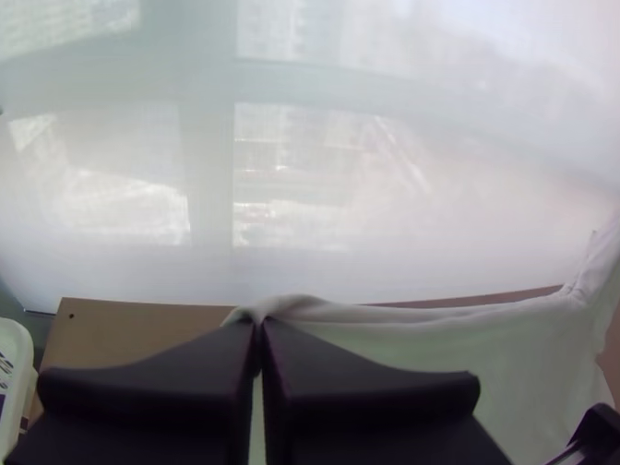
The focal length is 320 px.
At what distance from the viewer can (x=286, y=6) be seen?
1.063 feet

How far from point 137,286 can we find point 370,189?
0.519 metres

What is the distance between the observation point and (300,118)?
1.451 feet

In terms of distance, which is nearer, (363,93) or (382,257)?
(363,93)

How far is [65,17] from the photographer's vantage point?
249 mm

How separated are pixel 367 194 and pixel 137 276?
492mm

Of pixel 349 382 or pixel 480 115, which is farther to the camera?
pixel 480 115

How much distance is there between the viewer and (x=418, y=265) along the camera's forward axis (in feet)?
2.348

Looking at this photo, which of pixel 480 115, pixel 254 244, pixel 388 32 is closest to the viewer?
pixel 388 32

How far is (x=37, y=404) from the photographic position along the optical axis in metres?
0.200

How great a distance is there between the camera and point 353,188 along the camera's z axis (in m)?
0.547

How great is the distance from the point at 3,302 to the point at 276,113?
0.942 meters

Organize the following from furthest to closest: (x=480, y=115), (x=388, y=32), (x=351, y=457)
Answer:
(x=480, y=115) → (x=388, y=32) → (x=351, y=457)

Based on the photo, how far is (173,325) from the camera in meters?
0.314

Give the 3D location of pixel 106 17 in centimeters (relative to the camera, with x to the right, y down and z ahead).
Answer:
(-24.1, -28.2, 27.3)

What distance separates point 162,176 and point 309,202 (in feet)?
0.819

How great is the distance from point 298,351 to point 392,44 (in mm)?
440

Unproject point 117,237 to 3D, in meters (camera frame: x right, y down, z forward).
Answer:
(-0.358, 0.008, 0.518)

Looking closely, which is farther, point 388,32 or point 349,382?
point 388,32

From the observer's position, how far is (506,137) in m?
0.509

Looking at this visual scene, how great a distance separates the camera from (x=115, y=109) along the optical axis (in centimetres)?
36.5

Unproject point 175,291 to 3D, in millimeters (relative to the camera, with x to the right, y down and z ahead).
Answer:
(-290, 128, 641)

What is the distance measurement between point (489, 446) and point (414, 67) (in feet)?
1.572
